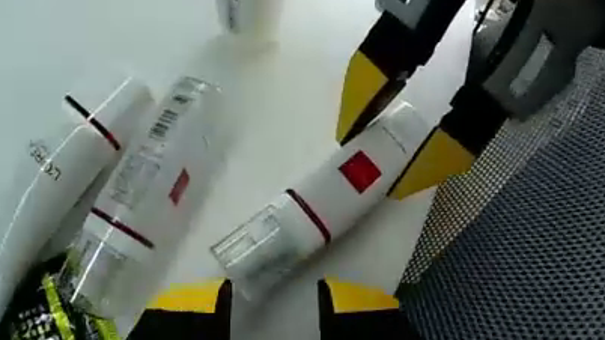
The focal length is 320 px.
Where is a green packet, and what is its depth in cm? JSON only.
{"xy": [45, 336], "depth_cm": 10.3}
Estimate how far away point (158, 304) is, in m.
0.079
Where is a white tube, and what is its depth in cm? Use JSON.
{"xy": [300, 223], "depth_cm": 12.1}
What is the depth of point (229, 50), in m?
0.206
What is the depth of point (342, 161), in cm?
13.7
